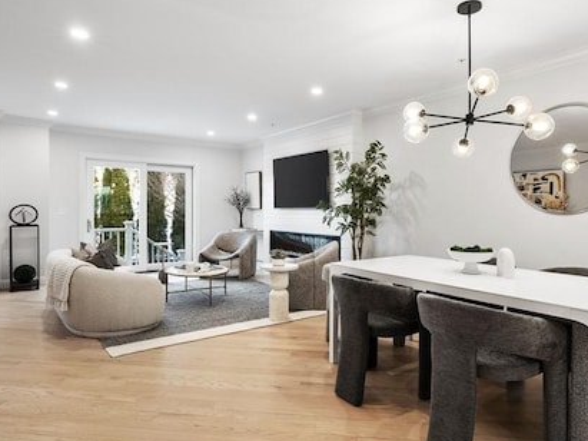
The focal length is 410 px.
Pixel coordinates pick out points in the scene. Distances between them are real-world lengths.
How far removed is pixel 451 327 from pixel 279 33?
249 centimetres

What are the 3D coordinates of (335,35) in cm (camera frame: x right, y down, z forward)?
(34, -146, 318)

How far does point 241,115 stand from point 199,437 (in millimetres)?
4609

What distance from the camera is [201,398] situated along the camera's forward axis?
2.73 m

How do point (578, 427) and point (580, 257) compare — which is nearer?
point (578, 427)

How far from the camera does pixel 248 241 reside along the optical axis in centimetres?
716

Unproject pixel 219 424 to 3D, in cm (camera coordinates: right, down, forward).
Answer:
(-42, 117, 242)

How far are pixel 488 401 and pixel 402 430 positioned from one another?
0.76 metres

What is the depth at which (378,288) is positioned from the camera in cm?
243

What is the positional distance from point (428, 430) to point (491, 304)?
0.79 m

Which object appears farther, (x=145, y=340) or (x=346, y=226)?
(x=346, y=226)

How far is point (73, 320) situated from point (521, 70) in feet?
15.7

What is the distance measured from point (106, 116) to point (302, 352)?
4.74 m

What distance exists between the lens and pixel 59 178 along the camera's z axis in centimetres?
706

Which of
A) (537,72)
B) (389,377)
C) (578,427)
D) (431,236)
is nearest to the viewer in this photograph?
(578,427)

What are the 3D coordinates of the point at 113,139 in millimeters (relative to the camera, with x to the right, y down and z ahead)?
(-3153, -1437, 7535)

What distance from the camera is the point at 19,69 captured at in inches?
166

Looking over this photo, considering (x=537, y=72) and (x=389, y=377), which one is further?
(x=537, y=72)

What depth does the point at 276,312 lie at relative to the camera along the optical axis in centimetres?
448

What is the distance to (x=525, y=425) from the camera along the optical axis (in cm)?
229

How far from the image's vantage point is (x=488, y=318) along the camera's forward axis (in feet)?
5.87

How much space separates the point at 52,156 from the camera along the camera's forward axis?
700 centimetres

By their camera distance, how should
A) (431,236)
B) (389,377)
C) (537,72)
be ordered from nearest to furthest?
(389,377)
(537,72)
(431,236)
